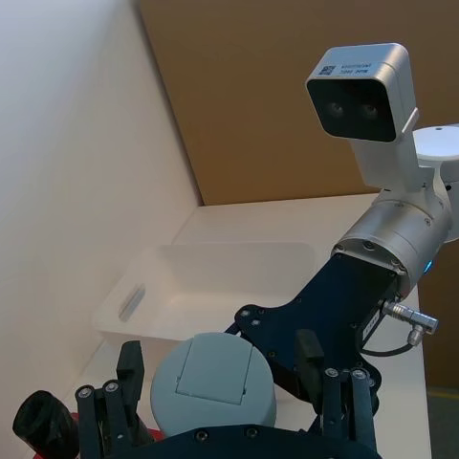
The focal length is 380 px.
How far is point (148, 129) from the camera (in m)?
0.818
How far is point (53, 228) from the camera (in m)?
0.583
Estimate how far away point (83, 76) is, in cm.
64.4
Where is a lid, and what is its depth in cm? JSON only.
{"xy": [213, 383], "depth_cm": 15.8}
